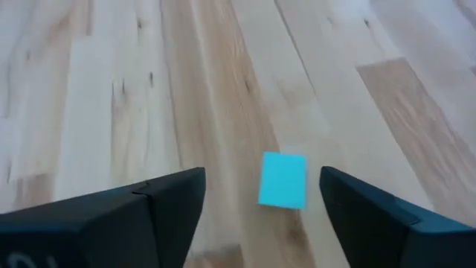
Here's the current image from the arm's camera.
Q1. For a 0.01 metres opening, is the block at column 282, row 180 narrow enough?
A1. no

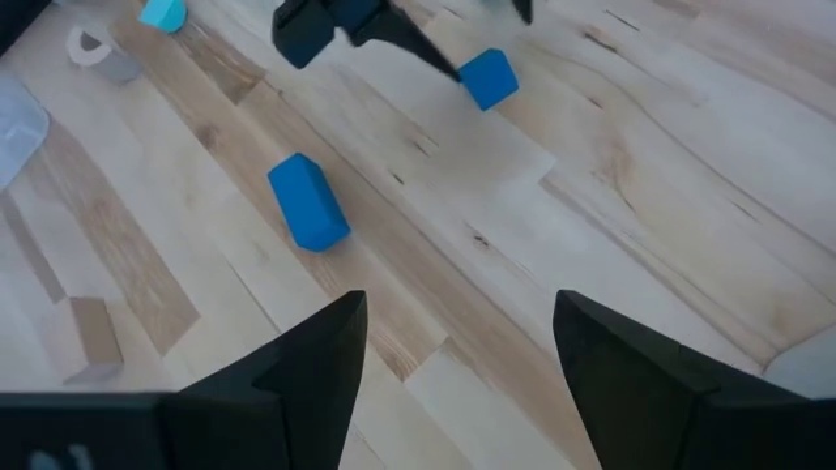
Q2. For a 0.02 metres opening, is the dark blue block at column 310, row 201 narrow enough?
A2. no

